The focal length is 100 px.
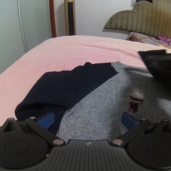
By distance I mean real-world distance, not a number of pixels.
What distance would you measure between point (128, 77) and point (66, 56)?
0.228 metres

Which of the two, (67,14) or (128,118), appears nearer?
(128,118)

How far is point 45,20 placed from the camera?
1070mm

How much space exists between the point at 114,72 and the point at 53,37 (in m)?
1.408

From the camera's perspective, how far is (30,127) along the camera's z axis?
7.5 cm

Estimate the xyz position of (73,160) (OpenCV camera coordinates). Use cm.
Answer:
(-0.7, 4.0, 4.3)

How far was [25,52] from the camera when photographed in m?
0.761

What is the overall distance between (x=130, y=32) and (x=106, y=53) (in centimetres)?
123.7

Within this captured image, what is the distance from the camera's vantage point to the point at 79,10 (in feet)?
3.719

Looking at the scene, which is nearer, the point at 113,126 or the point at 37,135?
the point at 37,135

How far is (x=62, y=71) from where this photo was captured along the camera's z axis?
0.919 ft

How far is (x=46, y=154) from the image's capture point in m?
0.047

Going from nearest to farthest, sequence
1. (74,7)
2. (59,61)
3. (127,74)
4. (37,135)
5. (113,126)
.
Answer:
(37,135) → (113,126) → (127,74) → (59,61) → (74,7)

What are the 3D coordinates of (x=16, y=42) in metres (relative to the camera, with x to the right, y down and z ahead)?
(-0.552, -0.348, 0.617)

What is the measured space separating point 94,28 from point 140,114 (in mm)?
1430

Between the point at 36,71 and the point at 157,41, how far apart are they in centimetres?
131.2

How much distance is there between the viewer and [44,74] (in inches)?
10.42

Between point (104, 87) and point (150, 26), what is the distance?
1.550m

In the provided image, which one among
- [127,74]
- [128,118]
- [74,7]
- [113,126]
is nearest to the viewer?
[128,118]

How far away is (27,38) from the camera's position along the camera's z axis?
76.5 cm

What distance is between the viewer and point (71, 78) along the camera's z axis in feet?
0.834

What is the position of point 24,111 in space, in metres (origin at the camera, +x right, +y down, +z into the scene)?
(-0.120, 0.050, 0.169)
